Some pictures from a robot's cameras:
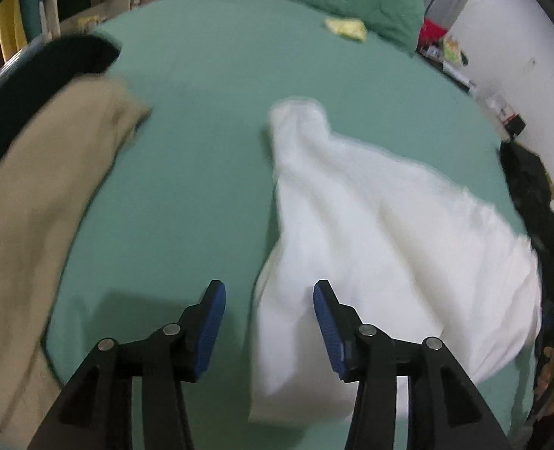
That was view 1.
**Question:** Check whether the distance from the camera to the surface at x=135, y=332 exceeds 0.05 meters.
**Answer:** Yes

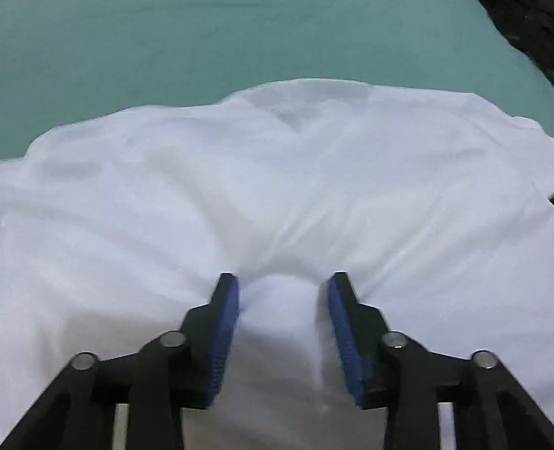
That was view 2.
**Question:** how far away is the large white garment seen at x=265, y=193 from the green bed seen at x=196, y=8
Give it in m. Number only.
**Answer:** 0.195

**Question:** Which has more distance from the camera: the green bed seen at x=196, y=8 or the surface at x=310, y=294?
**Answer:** green bed seen at x=196, y=8

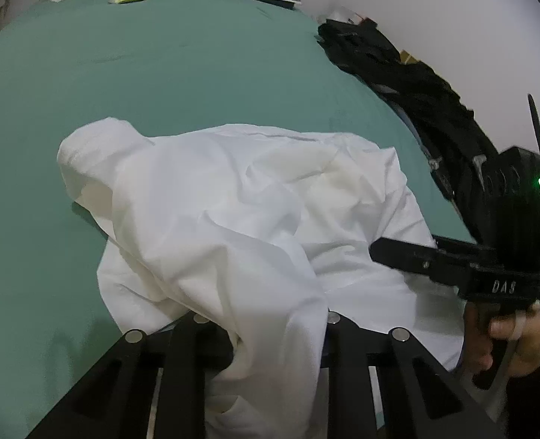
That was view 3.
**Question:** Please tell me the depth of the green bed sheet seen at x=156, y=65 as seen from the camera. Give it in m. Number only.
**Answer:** 0.201

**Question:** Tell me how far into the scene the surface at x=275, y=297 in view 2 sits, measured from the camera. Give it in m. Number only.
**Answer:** 0.129

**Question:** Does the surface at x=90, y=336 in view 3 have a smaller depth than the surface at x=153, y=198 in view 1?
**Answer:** Yes

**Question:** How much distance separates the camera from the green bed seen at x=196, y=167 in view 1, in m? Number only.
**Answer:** 0.168

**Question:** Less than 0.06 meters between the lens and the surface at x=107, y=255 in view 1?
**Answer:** No

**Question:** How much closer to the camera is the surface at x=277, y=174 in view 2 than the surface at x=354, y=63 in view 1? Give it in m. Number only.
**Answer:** 0.200

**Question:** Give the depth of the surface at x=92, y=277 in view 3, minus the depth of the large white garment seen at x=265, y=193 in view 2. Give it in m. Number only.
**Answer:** -0.054

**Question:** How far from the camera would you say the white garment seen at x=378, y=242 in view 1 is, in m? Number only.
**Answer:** 0.155

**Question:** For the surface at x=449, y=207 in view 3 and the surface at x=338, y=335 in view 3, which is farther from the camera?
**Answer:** surface at x=449, y=207 in view 3

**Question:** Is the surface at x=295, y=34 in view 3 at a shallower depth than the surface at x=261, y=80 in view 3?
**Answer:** No

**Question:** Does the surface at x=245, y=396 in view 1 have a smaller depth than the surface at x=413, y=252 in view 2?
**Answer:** Yes

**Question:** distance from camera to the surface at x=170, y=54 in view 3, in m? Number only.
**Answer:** 0.222

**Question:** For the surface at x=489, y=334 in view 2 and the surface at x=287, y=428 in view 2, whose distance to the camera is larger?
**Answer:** surface at x=489, y=334 in view 2

